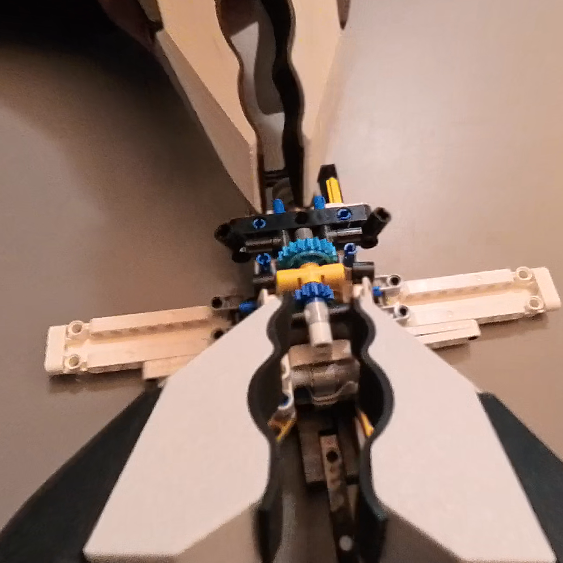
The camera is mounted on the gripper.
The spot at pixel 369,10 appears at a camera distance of 294 millimeters.
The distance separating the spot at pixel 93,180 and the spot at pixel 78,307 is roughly 69 millimeters.
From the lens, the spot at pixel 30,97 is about 278 millimeters away.
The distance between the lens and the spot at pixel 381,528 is 66 millimeters.
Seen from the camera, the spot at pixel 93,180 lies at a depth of 255 millimeters.
